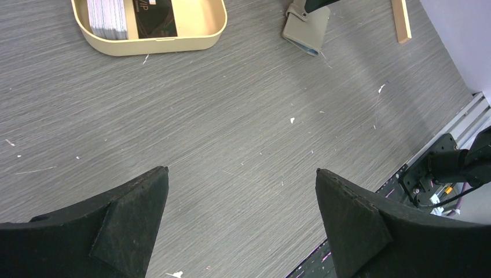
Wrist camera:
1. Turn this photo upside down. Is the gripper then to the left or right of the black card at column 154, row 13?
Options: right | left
left
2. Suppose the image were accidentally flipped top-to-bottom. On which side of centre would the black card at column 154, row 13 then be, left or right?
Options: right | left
left
